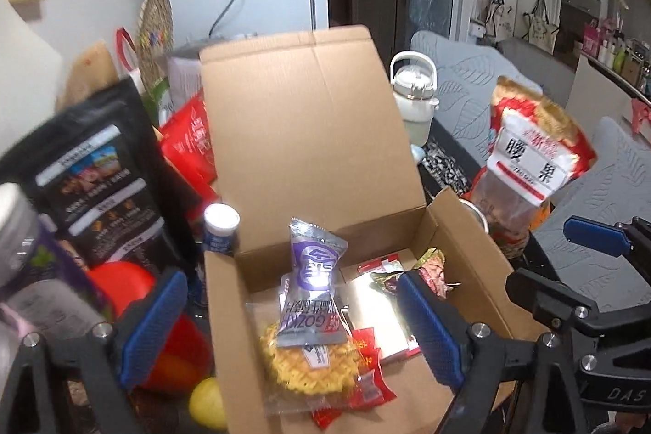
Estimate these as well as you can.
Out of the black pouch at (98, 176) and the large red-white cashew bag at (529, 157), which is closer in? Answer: The black pouch.
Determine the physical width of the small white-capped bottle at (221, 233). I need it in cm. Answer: 3 cm.
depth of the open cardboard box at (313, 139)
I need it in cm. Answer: 31 cm.
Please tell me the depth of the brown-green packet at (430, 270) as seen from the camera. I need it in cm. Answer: 27 cm.
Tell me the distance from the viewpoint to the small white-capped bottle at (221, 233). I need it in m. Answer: 0.26 m.
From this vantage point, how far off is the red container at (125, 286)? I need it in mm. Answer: 186 mm.
